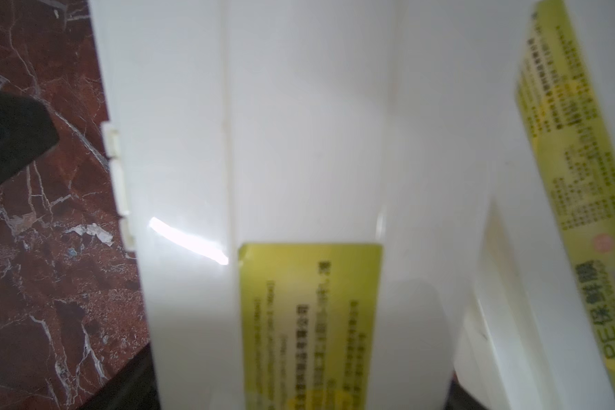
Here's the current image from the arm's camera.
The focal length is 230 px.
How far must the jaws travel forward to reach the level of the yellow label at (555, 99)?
0.052m
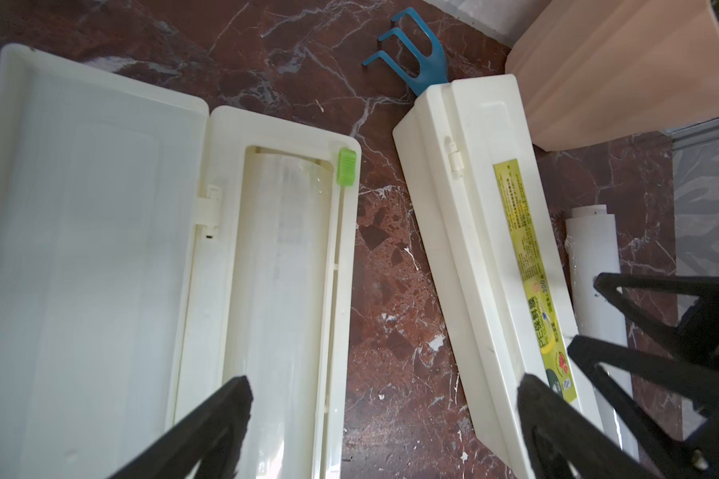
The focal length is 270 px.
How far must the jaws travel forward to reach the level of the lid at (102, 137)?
0.073m
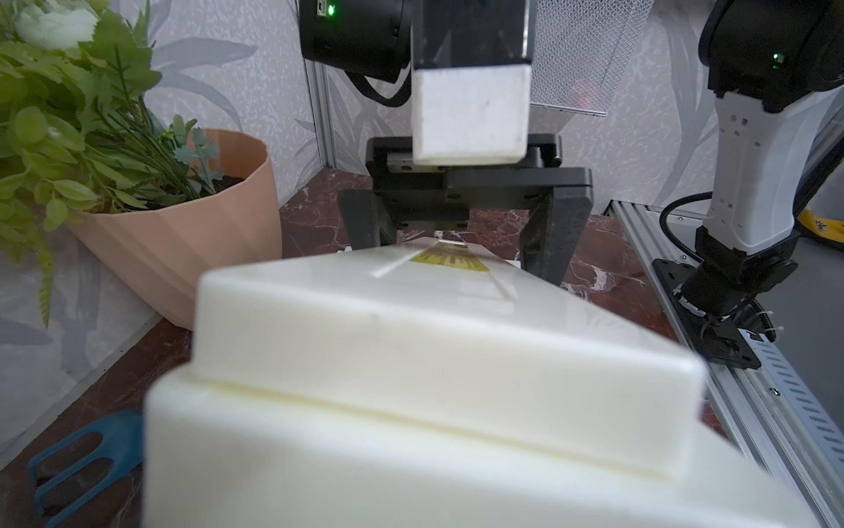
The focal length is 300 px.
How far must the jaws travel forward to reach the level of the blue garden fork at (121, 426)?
0.125m
